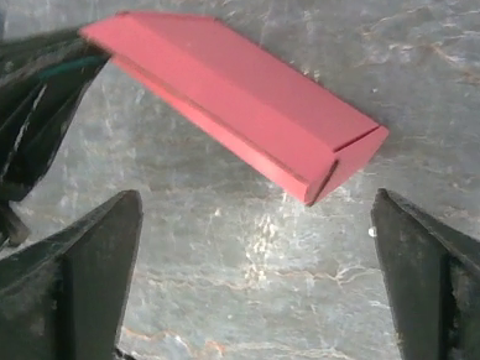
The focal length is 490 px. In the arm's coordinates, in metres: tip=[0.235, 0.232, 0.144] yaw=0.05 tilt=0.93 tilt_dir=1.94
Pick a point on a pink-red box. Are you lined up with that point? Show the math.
Pink-red box: pixel (296, 132)
Where the gripper would land, going straight down: (300, 187)
Error right in the picture: about -0.005 m
Error up in the picture: about 0.021 m
Picture right, in the arm's axes = (cos(yaw), sin(yaw)) = (cos(0.05), sin(0.05)) = (0.999, 0.050)
Picture up, in the arm's axes = (-sin(yaw), cos(yaw)) = (-0.050, 0.999)
Move = error right * picture right + error up * picture up = -0.005 * (0.999, 0.050) + 0.021 * (-0.050, 0.999) = (-0.006, 0.021) m
Target = tip + move = (0.235, 0.232) + (-0.006, 0.021) = (0.229, 0.253) m
Length of the move = sqrt((-0.006)^2 + 0.021^2) = 0.022 m
Lined up (within 0.02 m)? 0.022 >= 0.02, so no
